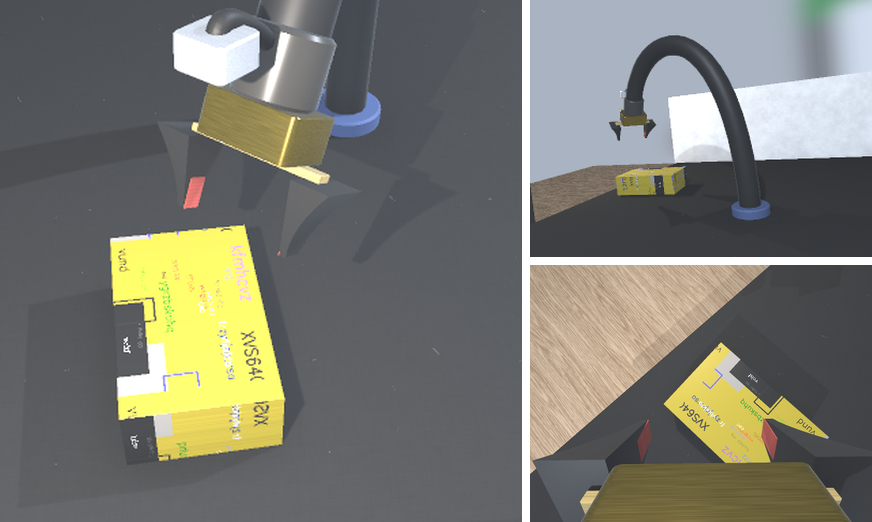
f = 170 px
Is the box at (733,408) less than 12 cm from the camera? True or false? false
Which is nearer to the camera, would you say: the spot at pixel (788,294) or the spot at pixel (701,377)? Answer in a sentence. When the spot at pixel (788,294) and the spot at pixel (701,377) are compared by distance to the camera, the closer is the spot at pixel (701,377).
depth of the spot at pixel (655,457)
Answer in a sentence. The z-distance from the camera to the spot at pixel (655,457) is 31.6 cm.
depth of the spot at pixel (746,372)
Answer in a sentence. From the viewpoint of this photo, the spot at pixel (746,372) is 25.8 cm away.
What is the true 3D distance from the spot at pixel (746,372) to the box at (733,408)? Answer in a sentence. From the spot at pixel (746,372) to the box at (733,408) it is 5.6 cm.
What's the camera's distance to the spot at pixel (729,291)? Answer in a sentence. From the viewpoint of this photo, the spot at pixel (729,291) is 107.9 cm away.
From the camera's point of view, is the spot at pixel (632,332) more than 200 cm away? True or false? false
